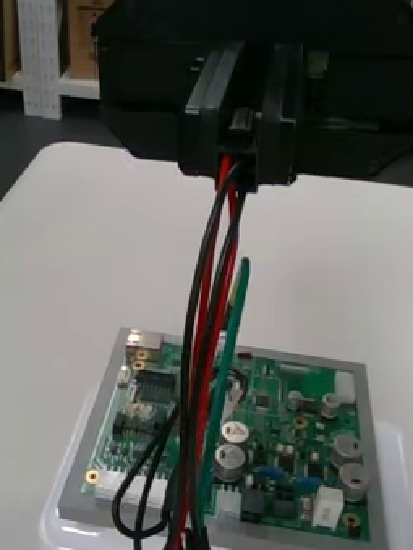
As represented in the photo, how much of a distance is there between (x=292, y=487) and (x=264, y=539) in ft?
0.12

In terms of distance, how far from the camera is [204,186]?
102.3 centimetres

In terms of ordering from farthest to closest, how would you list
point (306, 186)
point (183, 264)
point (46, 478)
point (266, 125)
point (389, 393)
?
point (306, 186)
point (183, 264)
point (389, 393)
point (46, 478)
point (266, 125)

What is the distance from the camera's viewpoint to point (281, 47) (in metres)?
0.21

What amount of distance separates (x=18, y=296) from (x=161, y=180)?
36.0 centimetres

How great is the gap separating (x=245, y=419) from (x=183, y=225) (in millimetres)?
516

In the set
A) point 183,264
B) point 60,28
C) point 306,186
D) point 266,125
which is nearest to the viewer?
point 266,125

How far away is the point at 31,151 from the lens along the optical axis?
7.912ft

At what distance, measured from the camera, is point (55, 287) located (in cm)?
78.0

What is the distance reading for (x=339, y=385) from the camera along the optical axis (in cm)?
47.4

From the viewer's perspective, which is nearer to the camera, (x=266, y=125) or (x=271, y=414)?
(x=266, y=125)

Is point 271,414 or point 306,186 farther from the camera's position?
point 306,186

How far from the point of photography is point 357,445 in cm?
41.8

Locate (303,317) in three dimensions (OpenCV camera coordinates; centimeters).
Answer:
(11.7, 5.1, 77.7)

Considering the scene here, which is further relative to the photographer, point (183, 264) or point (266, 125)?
point (183, 264)

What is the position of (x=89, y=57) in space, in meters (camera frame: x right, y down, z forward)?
(-0.474, -0.888, 2.536)

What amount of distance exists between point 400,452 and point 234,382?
0.14 metres

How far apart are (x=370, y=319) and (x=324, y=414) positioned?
0.36 m

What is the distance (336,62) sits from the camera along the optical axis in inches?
8.72

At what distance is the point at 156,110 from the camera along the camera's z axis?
9.30 inches

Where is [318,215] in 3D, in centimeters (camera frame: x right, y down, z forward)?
(17.2, -9.2, 98.4)

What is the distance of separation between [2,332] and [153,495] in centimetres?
38.1

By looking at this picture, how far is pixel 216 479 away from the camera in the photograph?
1.319 ft
